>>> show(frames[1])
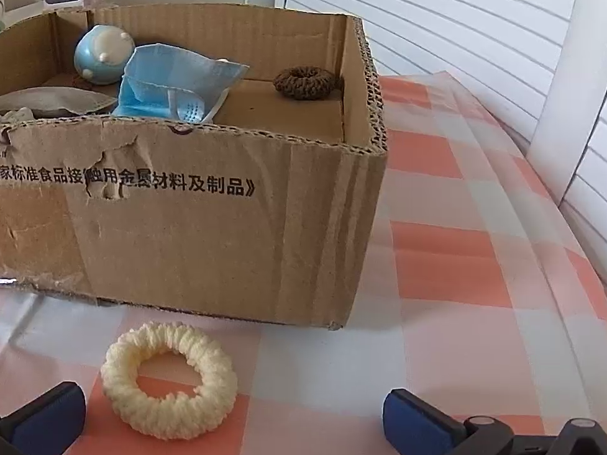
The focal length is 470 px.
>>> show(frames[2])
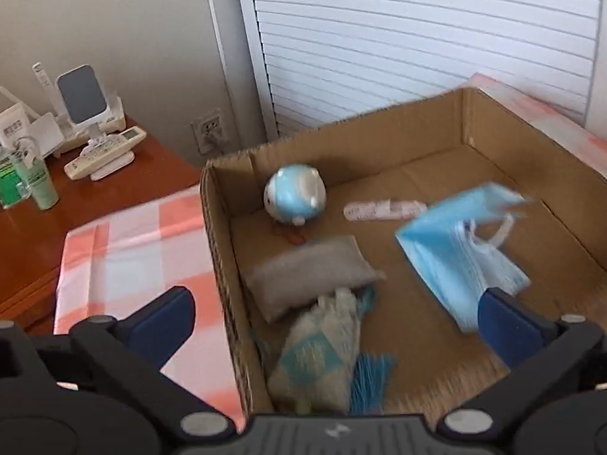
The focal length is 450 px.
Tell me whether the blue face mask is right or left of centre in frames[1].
left
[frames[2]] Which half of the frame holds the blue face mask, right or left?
right
